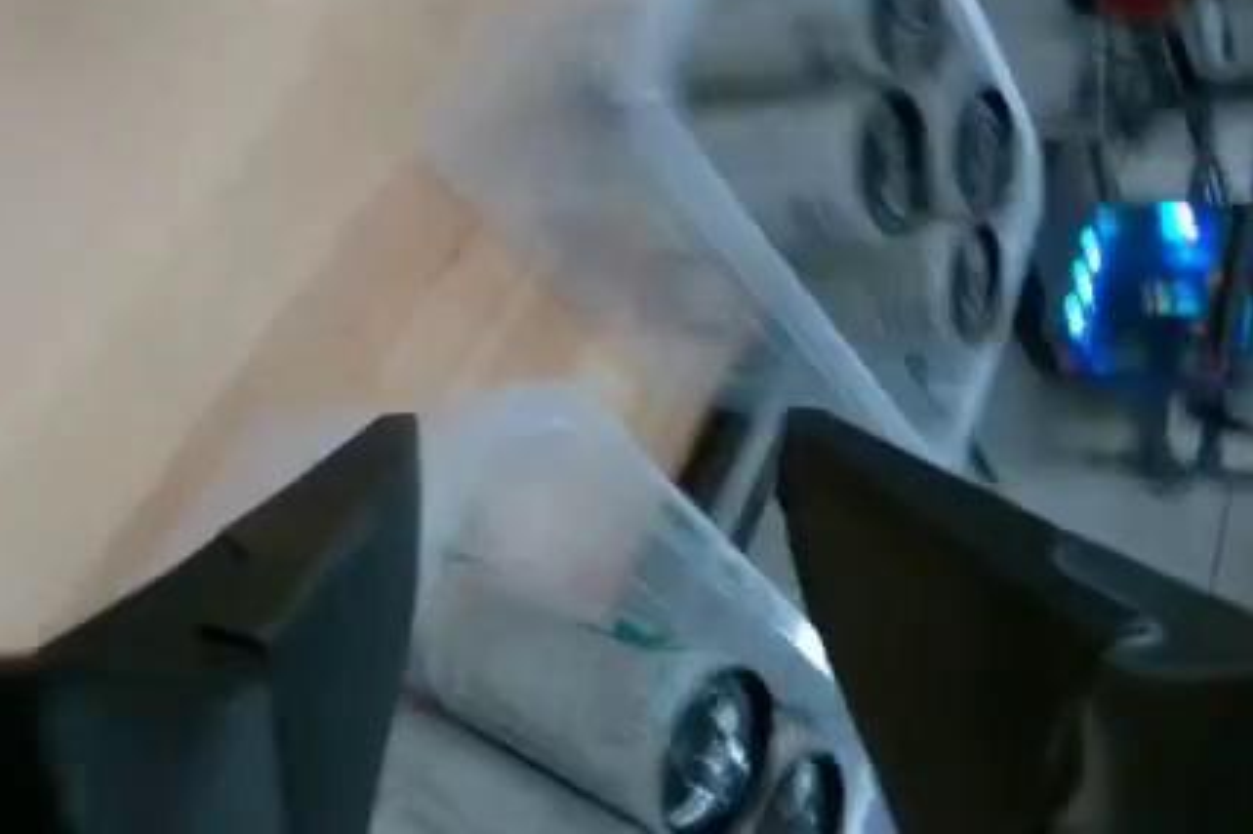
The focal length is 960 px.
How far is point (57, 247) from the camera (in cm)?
30.7
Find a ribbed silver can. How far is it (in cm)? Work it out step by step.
Location: (619, 706)
Edges: (560, 776), (616, 625)
Size in the image = sqrt((616 - 560)^2 + (776 - 625)^2) = 161 px
Physical size ≈ 4.9 cm
Depth = focal length * physical size / size in the image = 960 * 4.9 / 161 = 29.2 cm
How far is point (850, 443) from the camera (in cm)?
9.6
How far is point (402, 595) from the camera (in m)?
0.094
